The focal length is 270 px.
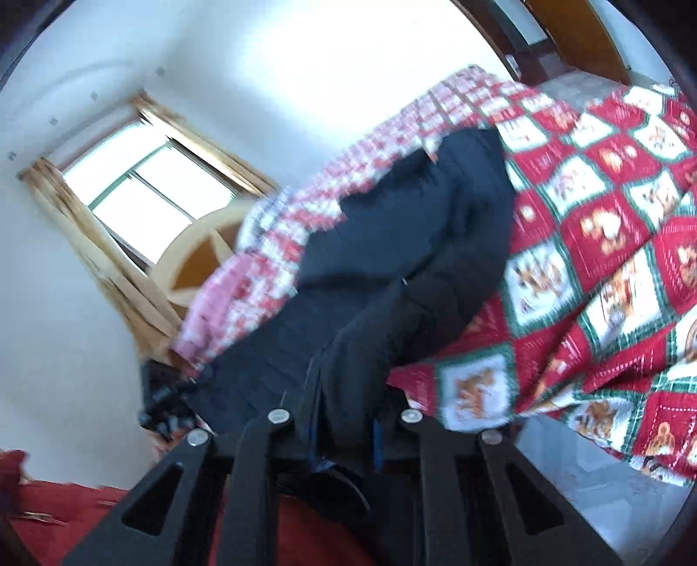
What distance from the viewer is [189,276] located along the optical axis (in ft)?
5.125

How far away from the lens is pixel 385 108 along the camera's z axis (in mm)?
1855

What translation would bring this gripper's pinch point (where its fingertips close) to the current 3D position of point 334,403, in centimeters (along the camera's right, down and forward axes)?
(-0.4, 0.3, -3.5)

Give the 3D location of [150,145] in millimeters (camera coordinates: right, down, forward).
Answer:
(-1723, -1363, 1656)

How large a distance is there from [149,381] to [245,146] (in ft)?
8.794

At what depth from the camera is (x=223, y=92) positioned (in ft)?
5.986

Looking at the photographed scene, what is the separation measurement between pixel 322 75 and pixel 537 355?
2472mm

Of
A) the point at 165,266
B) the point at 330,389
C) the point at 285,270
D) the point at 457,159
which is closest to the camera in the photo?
the point at 330,389

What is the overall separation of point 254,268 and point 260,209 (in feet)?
2.297

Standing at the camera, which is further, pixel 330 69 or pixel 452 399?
pixel 330 69

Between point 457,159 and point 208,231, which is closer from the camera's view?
point 457,159

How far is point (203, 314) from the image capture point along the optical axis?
1095 mm

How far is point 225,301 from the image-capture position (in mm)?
1167

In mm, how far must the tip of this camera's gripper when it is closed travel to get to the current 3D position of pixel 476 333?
174

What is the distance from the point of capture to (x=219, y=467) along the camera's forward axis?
63mm

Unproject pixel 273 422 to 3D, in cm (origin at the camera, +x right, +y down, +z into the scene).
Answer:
(-2.2, 4.0, 7.6)

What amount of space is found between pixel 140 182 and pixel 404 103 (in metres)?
2.259

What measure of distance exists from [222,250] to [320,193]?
39.38 inches

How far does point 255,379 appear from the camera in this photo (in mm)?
282

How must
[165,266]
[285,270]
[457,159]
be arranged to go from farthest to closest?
[165,266]
[285,270]
[457,159]

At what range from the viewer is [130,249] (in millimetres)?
1320

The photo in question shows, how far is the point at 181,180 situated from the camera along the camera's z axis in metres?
1.828

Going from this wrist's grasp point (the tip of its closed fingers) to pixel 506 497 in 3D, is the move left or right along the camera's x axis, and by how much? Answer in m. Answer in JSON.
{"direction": "right", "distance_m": 0.039}

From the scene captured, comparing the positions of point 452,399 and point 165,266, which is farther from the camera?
point 165,266

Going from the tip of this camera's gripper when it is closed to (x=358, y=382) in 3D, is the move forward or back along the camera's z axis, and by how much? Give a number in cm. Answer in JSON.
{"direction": "back", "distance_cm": 2.9}

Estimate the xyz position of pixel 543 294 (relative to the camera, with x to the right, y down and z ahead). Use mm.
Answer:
(190, -2, 200)
